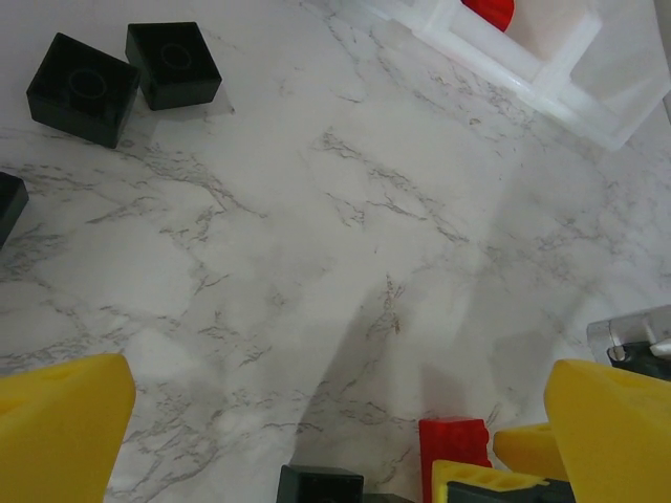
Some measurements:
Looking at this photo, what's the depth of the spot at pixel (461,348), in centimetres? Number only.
25.9
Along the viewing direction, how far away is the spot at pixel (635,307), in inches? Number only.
15.2
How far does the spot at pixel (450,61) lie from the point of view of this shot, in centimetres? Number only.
33.3
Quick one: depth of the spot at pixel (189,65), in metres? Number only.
0.187
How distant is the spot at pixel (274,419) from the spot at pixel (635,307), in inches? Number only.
14.6
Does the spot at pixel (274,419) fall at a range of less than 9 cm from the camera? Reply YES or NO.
NO
